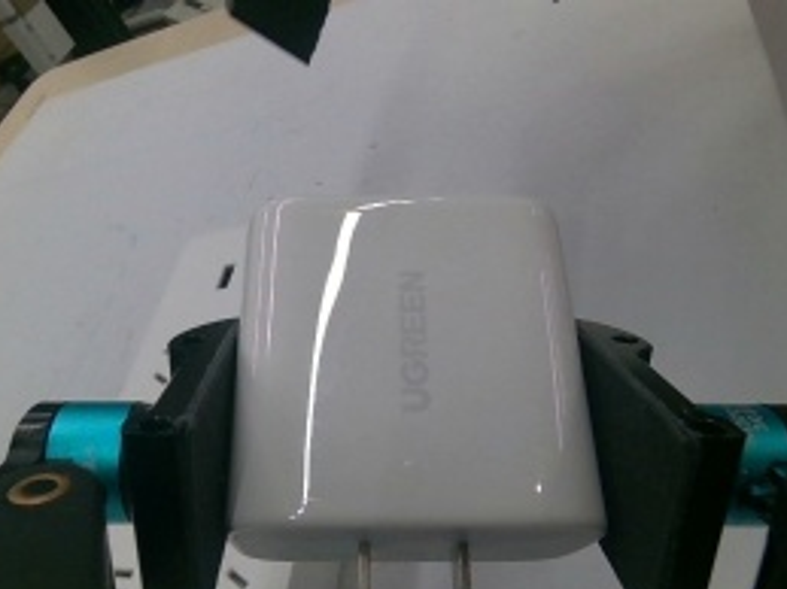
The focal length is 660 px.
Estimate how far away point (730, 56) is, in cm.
28.0
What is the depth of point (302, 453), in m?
0.089
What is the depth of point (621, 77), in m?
0.299
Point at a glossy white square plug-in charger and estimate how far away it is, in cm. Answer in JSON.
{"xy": [417, 441], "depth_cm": 8.9}
